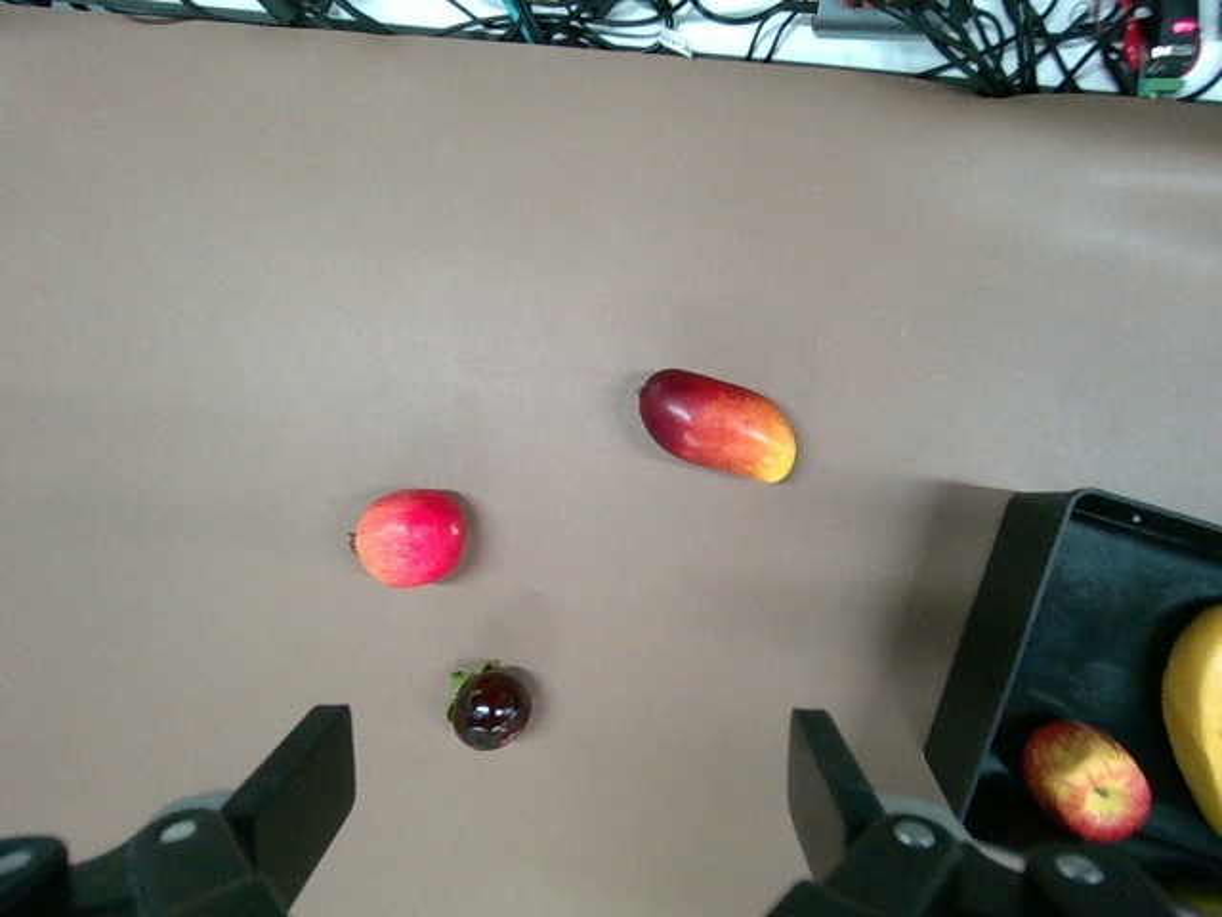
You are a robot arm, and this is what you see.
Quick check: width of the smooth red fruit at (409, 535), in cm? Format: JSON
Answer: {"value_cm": 8.0}
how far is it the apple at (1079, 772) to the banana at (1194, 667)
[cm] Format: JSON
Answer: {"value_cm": 12.0}
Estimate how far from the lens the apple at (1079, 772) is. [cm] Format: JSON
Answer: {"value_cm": 50.1}
